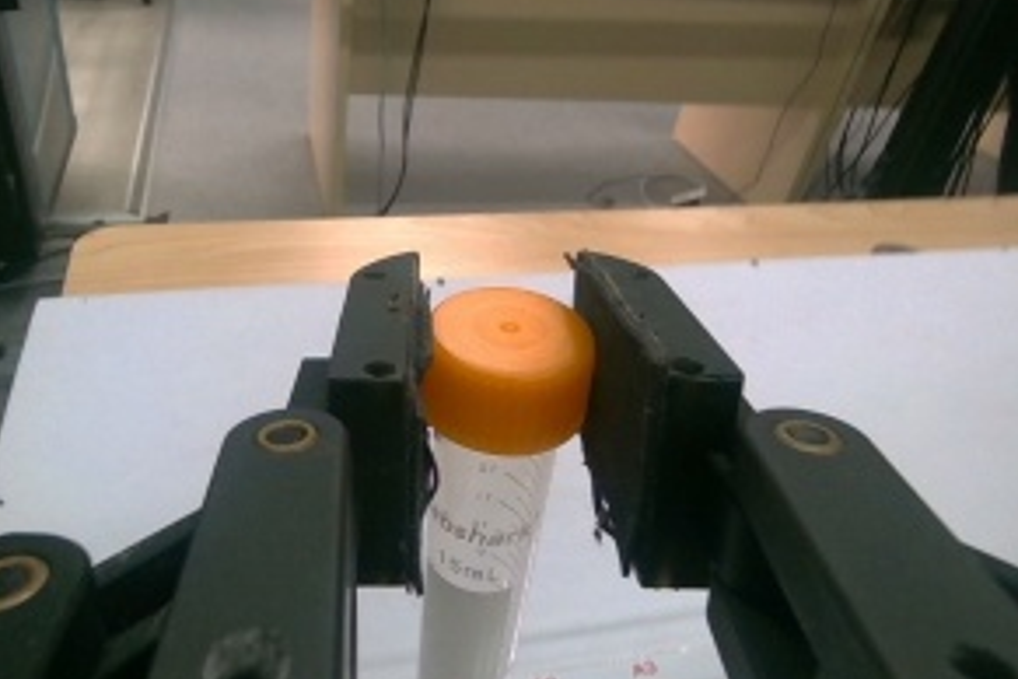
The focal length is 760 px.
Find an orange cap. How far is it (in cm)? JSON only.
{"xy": [505, 386], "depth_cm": 8.8}
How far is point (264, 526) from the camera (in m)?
0.059
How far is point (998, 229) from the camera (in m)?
0.582
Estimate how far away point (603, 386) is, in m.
0.093
